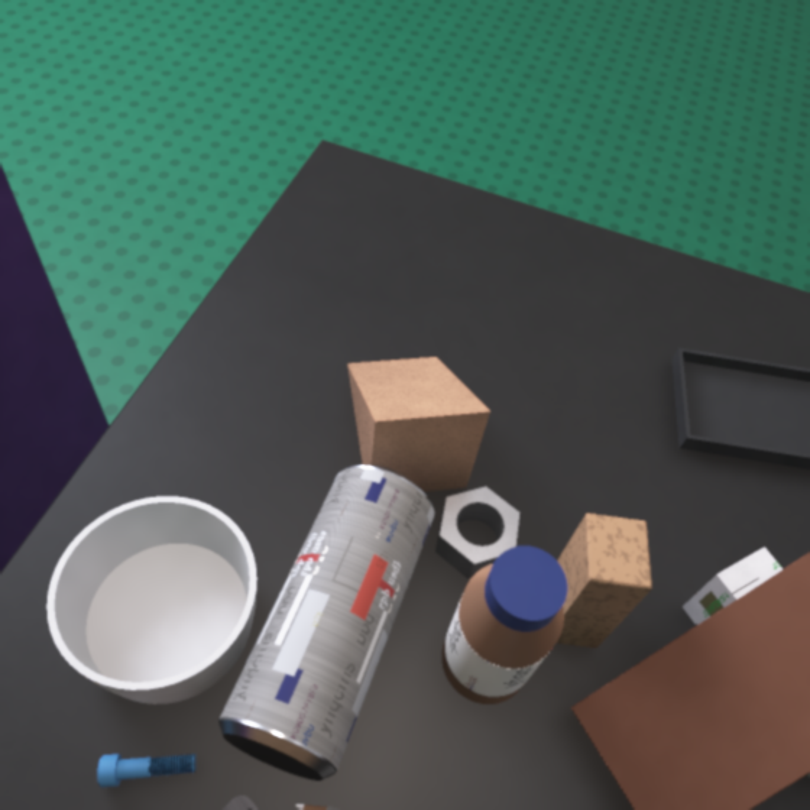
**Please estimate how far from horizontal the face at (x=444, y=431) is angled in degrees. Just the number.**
90

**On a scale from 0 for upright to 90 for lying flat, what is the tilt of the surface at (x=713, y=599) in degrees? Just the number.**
0

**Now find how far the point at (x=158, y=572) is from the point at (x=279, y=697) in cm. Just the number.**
10.7

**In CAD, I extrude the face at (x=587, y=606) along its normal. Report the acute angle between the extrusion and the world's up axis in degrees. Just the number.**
90

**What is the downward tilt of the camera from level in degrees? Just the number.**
55

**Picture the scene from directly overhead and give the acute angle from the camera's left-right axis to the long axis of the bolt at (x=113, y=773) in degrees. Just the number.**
6

